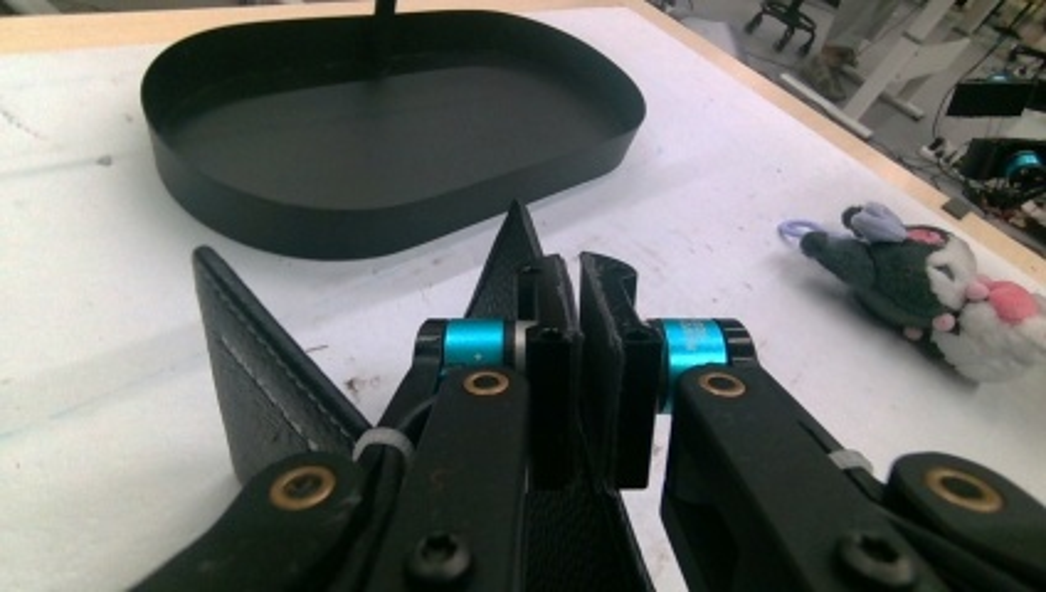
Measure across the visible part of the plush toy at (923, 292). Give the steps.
Physical size ~ 5.7 cm
Endpoints: (900, 326), (961, 239)
Apparent size = sqrt((961 - 900)**2 + (326 - 239)**2) = 106 px
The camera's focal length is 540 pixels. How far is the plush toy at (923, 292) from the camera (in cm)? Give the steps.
Distance from the camera = focal length * physical size / apparent size = 540 * 5.7 / 106 = 29.0 cm
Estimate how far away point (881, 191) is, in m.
0.45
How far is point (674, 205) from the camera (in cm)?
34.3
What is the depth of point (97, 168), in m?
0.23
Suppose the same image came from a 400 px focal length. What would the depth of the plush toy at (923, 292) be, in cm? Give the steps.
Distance from the camera = focal length * physical size / apparent size = 400 * 5.7 / 106 = 21.5 cm
